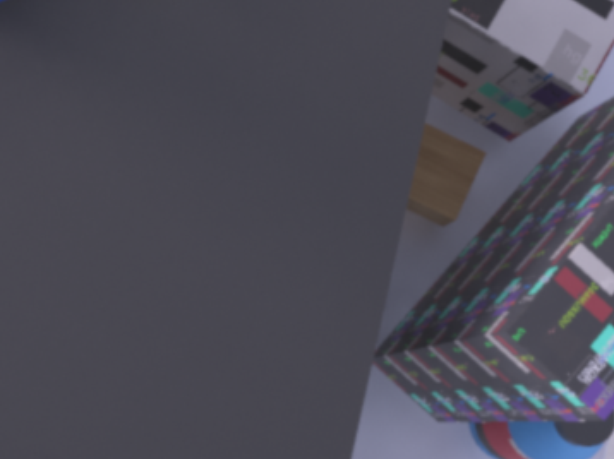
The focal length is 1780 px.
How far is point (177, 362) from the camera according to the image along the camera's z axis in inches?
29.79

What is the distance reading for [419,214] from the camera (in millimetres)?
1071

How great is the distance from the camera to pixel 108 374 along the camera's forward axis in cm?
75.2

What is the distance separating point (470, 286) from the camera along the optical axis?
0.926 m

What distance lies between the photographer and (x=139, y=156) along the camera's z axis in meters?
0.764

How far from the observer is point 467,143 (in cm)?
108.1

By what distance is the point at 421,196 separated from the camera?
1039 mm

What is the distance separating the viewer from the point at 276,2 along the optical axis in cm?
78.0
